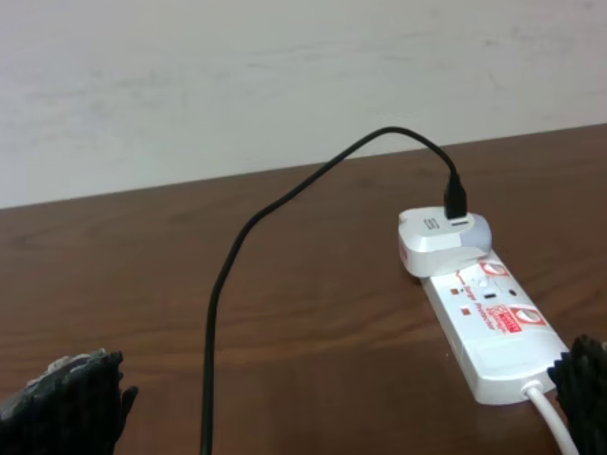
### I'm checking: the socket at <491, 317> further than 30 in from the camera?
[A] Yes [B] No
B

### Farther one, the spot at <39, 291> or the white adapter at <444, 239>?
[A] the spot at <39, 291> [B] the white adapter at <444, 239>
A

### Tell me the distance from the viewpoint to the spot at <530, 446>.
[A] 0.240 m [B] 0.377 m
A

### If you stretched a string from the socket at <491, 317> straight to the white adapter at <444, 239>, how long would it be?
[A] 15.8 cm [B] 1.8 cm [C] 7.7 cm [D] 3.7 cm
C

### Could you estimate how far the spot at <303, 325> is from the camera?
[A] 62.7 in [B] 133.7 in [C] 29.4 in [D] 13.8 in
D

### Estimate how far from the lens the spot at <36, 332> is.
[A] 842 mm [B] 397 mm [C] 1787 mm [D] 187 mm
B

